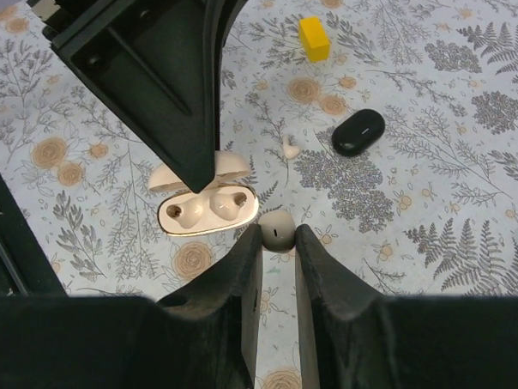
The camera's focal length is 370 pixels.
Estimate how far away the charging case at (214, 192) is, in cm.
19.6
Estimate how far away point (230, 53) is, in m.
0.477
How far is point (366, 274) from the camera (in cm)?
36.2
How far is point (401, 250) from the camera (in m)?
0.371
